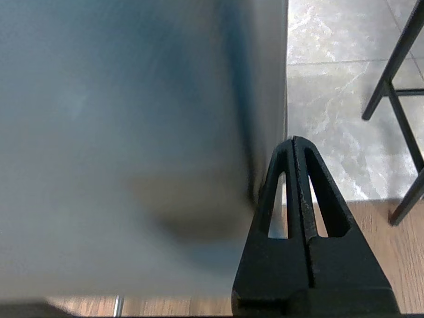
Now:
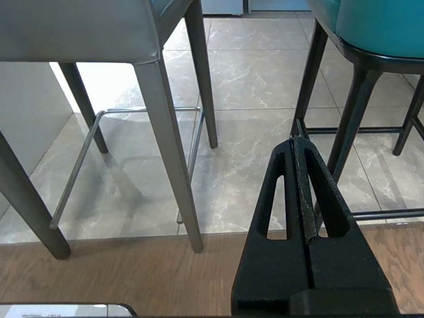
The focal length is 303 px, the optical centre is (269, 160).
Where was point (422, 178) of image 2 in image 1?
out of view
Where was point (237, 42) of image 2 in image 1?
out of view
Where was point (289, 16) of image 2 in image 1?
out of view
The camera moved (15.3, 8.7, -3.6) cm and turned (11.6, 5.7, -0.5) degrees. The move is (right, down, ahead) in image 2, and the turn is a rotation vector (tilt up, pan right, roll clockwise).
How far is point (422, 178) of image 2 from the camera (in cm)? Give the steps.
Same point in image 1: out of view, so can't triangulate
Estimated depth ≈ 104.6 cm
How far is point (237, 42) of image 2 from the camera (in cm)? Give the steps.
Same point in image 1: out of view, so can't triangulate
Estimated depth ≈ 182.1 cm
